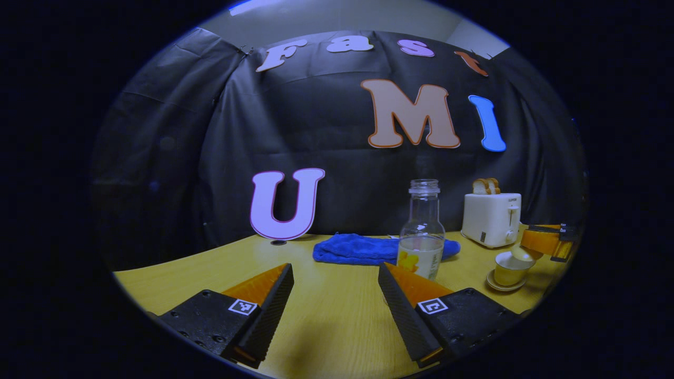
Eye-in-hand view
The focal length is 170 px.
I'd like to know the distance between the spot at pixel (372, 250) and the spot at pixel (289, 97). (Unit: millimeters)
739
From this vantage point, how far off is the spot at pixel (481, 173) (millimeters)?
514
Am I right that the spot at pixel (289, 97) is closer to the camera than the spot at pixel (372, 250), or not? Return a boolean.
false
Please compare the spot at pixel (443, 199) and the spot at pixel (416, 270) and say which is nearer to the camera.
spot at pixel (416, 270)
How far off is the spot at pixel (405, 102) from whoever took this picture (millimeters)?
507
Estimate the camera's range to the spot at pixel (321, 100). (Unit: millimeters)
587
